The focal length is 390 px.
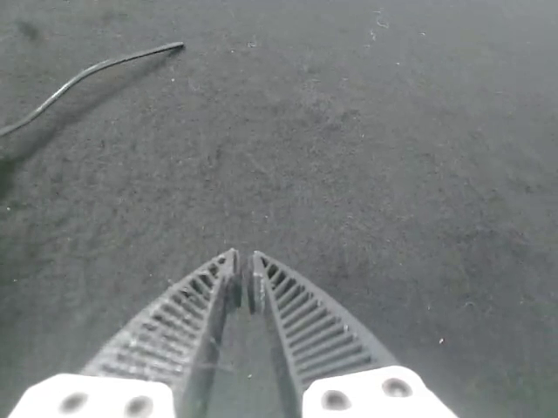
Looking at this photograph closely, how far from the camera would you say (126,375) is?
0.083 metres

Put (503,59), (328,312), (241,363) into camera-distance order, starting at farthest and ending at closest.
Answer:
1. (503,59)
2. (241,363)
3. (328,312)

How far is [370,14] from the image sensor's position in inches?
11.18

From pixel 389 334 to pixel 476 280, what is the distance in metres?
0.054

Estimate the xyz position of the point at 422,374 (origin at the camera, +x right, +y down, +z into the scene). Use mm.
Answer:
(62, 72, 167)

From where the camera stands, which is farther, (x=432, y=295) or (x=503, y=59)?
(x=503, y=59)

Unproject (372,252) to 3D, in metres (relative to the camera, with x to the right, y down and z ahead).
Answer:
(0.049, 0.024, 0.196)

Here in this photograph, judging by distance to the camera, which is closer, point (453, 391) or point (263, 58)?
point (453, 391)

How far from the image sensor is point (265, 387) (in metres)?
0.161

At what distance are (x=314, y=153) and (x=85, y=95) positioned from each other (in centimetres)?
14.1

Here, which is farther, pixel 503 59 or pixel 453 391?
pixel 503 59

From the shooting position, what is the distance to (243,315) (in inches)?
6.86

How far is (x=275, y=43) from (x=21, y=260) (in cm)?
19.5

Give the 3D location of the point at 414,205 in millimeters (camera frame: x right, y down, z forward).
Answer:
(74, 1, 210)

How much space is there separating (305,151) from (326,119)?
0.091 ft

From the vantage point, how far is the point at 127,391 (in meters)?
0.076

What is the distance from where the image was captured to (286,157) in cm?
22.0

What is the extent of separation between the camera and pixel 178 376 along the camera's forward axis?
0.084m

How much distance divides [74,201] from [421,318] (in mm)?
178

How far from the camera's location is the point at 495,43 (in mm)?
279

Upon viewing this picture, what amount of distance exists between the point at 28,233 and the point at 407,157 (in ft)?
0.663

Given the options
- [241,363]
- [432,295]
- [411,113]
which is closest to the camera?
[241,363]

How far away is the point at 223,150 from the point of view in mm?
220
